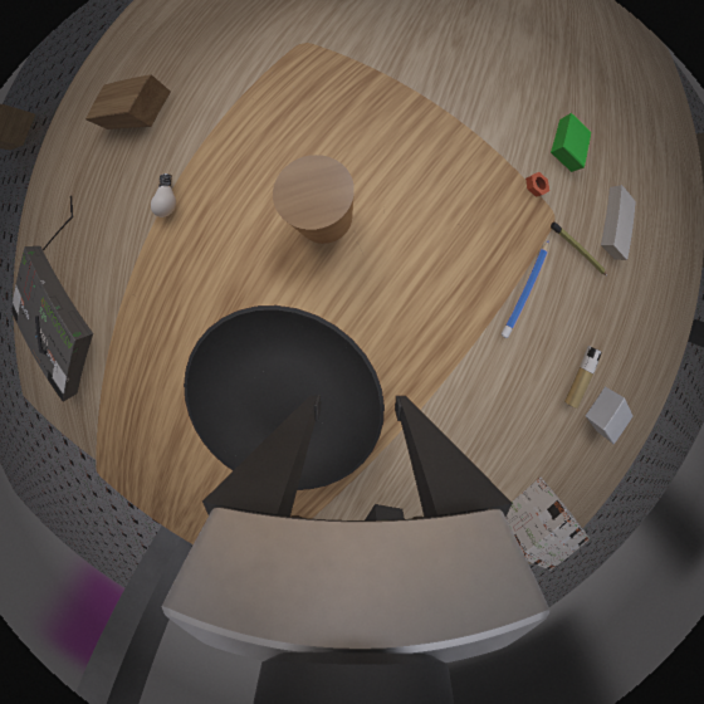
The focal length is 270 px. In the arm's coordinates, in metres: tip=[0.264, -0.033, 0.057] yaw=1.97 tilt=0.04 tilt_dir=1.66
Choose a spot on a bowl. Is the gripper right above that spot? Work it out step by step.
Bowl: at (274, 380)
Spot straight below the gripper: (356, 380)
Offset right in the image ≈ -0.065 m
Offset up in the image ≈ -0.005 m
Image right, in the arm's axes = (cos(yaw), sin(yaw)) = (cos(1.97), sin(1.97)) = (-0.389, 0.921)
Image up, in the arm's axes = (-sin(yaw), cos(yaw)) = (-0.921, -0.389)
Move = offset right × image right + offset up × image up = -0.065 × (-0.389, 0.921) + (-0.005) × (-0.921, -0.389) = (0.030, -0.058) m
Goal = tip + move = (0.264, -0.033) + (0.030, -0.058) = (0.294, -0.091) m
Length of the move = √(0.030² + (-0.058)²) = 0.065 m
Lined up (within 0.02 m)? 0.065 ≥ 0.02, so no
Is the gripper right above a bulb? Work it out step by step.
Bulb: at (164, 198)
Spot straight below the gripper: (356, 380)
Offset right in the image ≈ -0.149 m
Offset up in the image ≈ 0.150 m
Image right, in the arm's axes = (cos(yaw), sin(yaw)) = (cos(1.97), sin(1.97)) = (-0.389, 0.921)
Image up, in the arm's axes = (-sin(yaw), cos(yaw)) = (-0.921, -0.389)
Move = offset right × image right + offset up × image up = -0.149 × (-0.389, 0.921) + 0.150 × (-0.921, -0.389) = (-0.080, -0.196) m
Goal = tip + move = (0.264, -0.033) + (-0.080, -0.196) = (0.184, -0.229) m
Length of the move = √((-0.080)² + (-0.196)²) = 0.212 m
Lined up (within 0.02 m)? 0.212 ≥ 0.02, so no
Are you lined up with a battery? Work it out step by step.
Battery: at (583, 377)
Spot straight below the gripper: (356, 380)
Offset right in the image ≈ 0.234 m
Offset up in the image ≈ -0.009 m
Image right, in the arm's axes = (cos(yaw), sin(yaw)) = (cos(1.97), sin(1.97)) = (-0.389, 0.921)
Image up, in the arm's axes = (-sin(yaw), cos(yaw)) = (-0.921, -0.389)
Move = offset right × image right + offset up × image up = 0.234 × (-0.389, 0.921) + (-0.009) × (-0.921, -0.389) = (-0.083, 0.219) m
Goal = tip + move = (0.264, -0.033) + (-0.083, 0.219) = (0.181, 0.186) m
Length of the move = √((-0.083)² + 0.219²) = 0.234 m
Lined up (within 0.02 m)? 0.234 ≥ 0.02, so no
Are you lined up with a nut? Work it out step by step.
Nut: at (541, 184)
Spot straight below the gripper: (356, 380)
Offset right in the image ≈ 0.164 m
Offset up in the image ≈ 0.170 m
Image right, in the arm's axes = (cos(yaw), sin(yaw)) = (cos(1.97), sin(1.97)) = (-0.389, 0.921)
Image up, in the arm's axes = (-sin(yaw), cos(yaw)) = (-0.921, -0.389)
Move = offset right × image right + offset up × image up = 0.164 × (-0.389, 0.921) + 0.170 × (-0.921, -0.389) = (-0.220, 0.085) m
Goal = tip + move = (0.264, -0.033) + (-0.220, 0.085) = (0.044, 0.052) m
Length of the move = √((-0.220)² + 0.085²) = 0.236 m
Lined up (within 0.02 m)? 0.236 ≥ 0.02, so no
